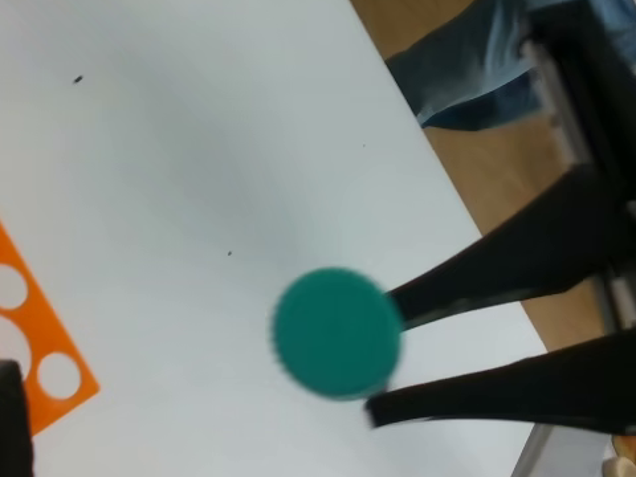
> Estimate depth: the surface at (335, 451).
It's roughly 420 millimeters from the lens.
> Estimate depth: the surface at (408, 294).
It's roughly 194 millimeters from the lens.
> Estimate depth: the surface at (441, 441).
It's roughly 493 millimeters from the lens.
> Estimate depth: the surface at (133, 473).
It's roughly 326 millimeters from the lens.
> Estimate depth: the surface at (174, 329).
It's roughly 370 millimeters from the lens.
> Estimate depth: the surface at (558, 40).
It's roughly 205 millimeters from the lens.
